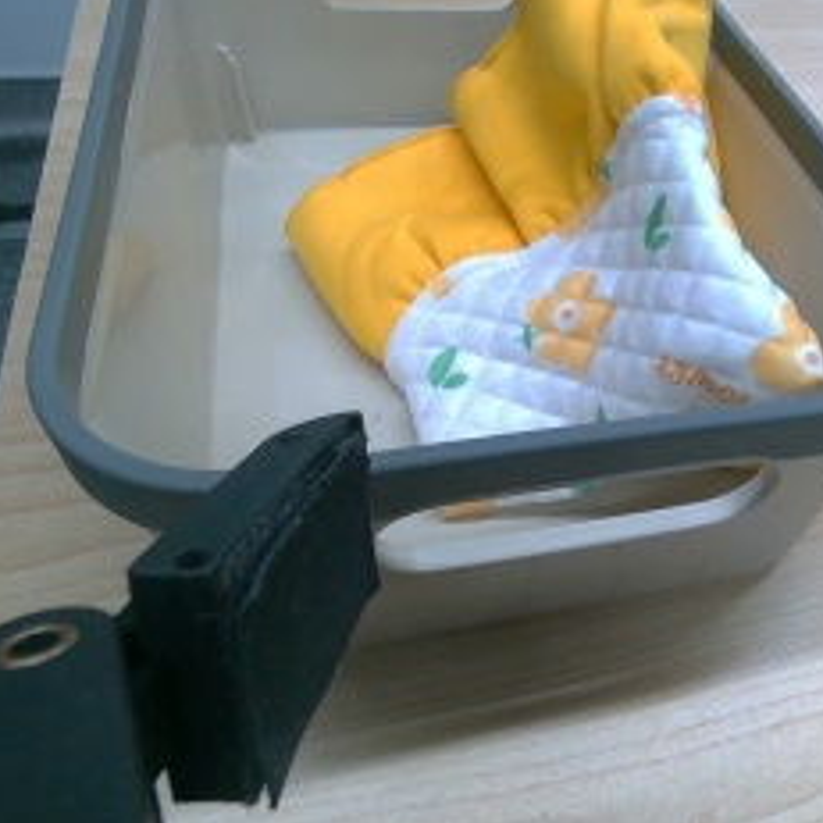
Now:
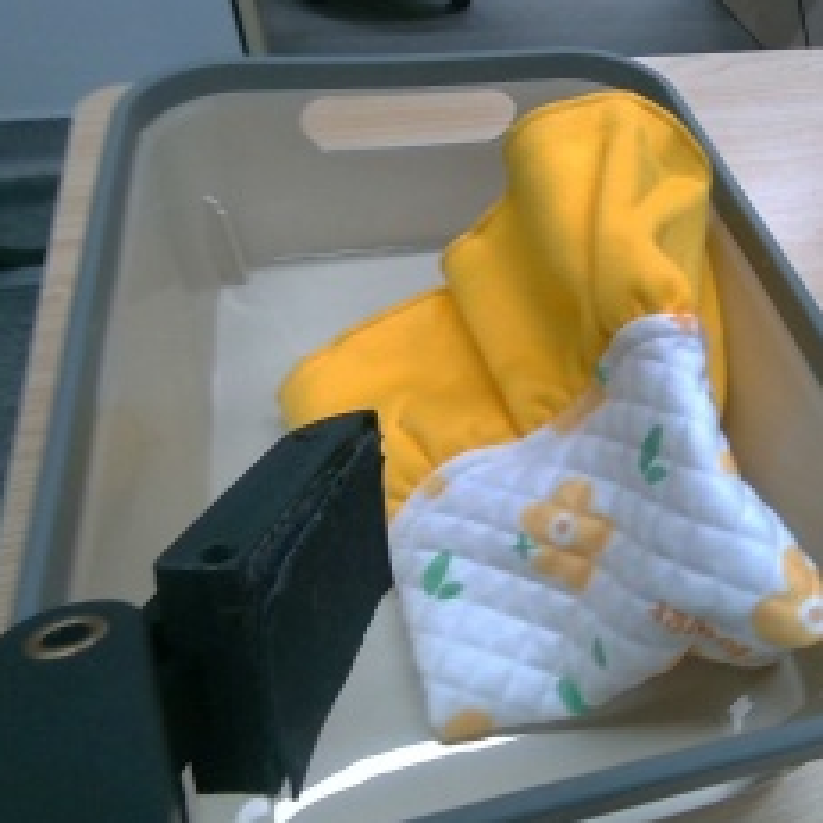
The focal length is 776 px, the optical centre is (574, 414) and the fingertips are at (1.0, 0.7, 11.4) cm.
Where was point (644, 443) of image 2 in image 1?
[648, 219]
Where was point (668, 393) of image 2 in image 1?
[672, 165]
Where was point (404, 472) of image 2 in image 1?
[412, 275]
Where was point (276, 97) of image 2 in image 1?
out of view
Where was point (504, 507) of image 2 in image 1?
[509, 304]
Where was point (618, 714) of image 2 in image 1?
[618, 502]
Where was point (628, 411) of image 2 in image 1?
[633, 194]
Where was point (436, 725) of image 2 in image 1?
[440, 503]
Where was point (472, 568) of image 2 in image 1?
[477, 362]
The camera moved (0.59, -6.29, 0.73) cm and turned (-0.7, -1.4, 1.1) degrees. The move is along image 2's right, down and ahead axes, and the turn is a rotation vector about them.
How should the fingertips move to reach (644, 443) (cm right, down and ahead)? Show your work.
In image 1: (648, 219)
Lens distortion: small
Corrected for the turn = (648, 219) rotated by (0.7, 1.4, -1.1) degrees = (664, 207)
Disparity in y = 207 - 443 = -236 px
Pixels from centre = 207 - 414 = -207 px
Depth = (focal length · move down - pixels from centre · move ahead) / disparity = (776 · (-6.29) - (-207) · 0.73) / (-236) = (-4881.04 - (-151.11)) / (-236) = -4729.93 / (-236) = 20.0 cm
Right of the camera = (x - centre x) · depth / focal length = (644 - 574) · 20.0 / 776 = 1.8 cm
Down from the camera = (y - centre y) · depth / focal length = (443 - 414) · 20.0 / 776 = 0.7 cm
From the fingertips = (right, down, depth) - fingertips = (1.8, 0.7, 20.0) - (1.0, 0.7, 11.4) = (0.8, 0.0, 8.6) cm
If I closed now, would that point be between the fingertips? no
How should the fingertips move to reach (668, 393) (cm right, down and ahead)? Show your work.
In image 1: (672, 165)
Lens distortion: small
Corrected for the turn = (672, 165) rotated by (0.7, 1.4, -1.1) degrees = (687, 152)
Disparity in y = 152 - 393 = -241 px
Pixels from centre = 152 - 414 = -262 px
Depth = (focal length · move down - pixels from centre · move ahead) / disparity = (776 · (-6.29) - (-262) · 0.73) / (-241) = (-4881.04 - (-191.26)) / (-241) = -4689.78 / (-241) = 19.5 cm
Right of the camera = (x - centre x) · depth / focal length = (668 - 574) · 19.5 / 776 = 2.4 cm
Down from the camera = (y - centre y) · depth / focal length = (393 - 414) · 19.5 / 776 = -0.5 cm
From the fingertips = (right, down, depth) - fingertips = (2.4, -0.5, 19.5) - (1.0, 0.7, 11.4) = (1.4, -1.2, 8.1) cm
If I closed now, would that point be between the fingertips? no
